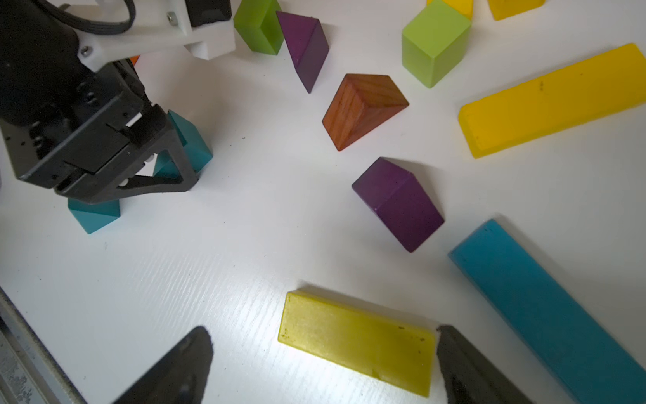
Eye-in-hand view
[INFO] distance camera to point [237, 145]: 8.7 inches
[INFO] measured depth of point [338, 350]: 6.1 inches
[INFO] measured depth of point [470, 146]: 6.5 inches
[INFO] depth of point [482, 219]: 6.3 inches
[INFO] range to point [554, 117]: 5.7 inches
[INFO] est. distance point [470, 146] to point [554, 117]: 1.6 inches
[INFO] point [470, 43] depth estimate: 7.2 inches
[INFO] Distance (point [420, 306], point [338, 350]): 2.2 inches
